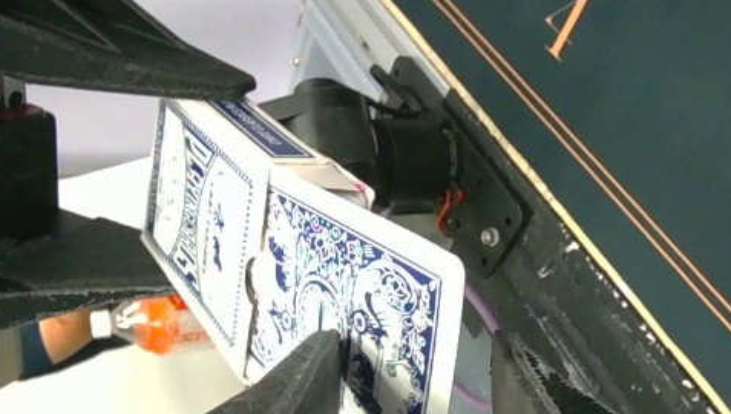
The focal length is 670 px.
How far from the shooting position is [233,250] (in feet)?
0.602

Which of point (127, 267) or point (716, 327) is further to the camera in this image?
point (716, 327)

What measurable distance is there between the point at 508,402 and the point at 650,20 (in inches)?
12.32

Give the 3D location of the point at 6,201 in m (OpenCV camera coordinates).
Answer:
(-0.124, -0.001, 0.241)

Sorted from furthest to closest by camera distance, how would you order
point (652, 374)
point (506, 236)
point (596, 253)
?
point (506, 236) → point (596, 253) → point (652, 374)

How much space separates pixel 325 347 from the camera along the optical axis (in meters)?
0.130

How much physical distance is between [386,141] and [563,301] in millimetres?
162

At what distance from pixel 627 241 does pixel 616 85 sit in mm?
91

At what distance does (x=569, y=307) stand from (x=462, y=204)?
0.122m

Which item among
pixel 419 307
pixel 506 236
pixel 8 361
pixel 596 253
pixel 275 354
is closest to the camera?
pixel 419 307

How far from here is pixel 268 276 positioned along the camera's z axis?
169 millimetres

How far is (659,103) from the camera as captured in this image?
1.173 ft

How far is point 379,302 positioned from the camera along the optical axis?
138mm

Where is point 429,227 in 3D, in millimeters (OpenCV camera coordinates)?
(53, 17, 534)

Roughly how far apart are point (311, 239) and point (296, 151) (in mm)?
33

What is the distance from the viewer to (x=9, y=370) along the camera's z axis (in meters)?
1.248

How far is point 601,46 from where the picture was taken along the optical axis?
0.392 meters

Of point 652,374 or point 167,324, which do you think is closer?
point 652,374

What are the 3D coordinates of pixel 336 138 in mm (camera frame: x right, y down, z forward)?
(-17, -43, 434)

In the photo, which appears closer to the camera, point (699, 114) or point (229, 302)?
point (229, 302)

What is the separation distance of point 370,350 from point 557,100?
1.066ft

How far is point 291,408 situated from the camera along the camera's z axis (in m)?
0.096

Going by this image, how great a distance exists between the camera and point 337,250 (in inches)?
5.79
